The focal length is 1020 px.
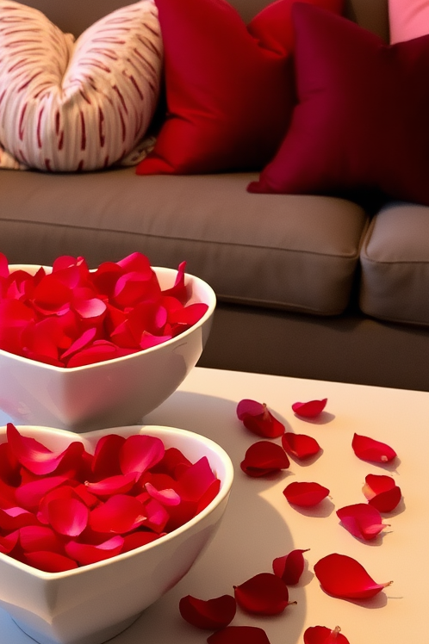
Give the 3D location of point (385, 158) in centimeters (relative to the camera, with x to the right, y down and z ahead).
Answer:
(36, -34, 214)

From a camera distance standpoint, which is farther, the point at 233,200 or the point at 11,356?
the point at 233,200

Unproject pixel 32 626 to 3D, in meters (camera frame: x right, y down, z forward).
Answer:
(-0.17, 0.27, 0.95)

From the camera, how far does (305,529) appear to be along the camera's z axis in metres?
1.20

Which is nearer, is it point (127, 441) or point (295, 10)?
point (127, 441)

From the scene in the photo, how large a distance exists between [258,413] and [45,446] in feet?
1.31

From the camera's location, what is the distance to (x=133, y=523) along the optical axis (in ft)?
3.08

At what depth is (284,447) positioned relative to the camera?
1331 millimetres

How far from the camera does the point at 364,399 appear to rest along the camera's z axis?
1467mm

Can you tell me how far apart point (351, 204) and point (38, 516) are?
1.42 meters

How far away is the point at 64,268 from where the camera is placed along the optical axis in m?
1.26

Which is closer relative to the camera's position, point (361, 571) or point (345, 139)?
point (361, 571)

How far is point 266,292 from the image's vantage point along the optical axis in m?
2.07

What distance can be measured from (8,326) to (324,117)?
1.20 metres

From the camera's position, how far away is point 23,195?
216 centimetres

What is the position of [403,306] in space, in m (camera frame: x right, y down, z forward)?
(0.37, -0.03, 2.04)

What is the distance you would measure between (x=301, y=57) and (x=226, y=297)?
56 centimetres

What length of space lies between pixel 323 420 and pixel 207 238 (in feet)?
2.39

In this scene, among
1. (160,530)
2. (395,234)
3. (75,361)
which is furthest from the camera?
(395,234)

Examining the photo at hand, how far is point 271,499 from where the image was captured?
1246 mm

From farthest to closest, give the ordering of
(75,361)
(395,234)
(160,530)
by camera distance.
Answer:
(395,234)
(75,361)
(160,530)

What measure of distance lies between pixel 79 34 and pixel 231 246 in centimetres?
85

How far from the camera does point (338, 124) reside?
84.1 inches
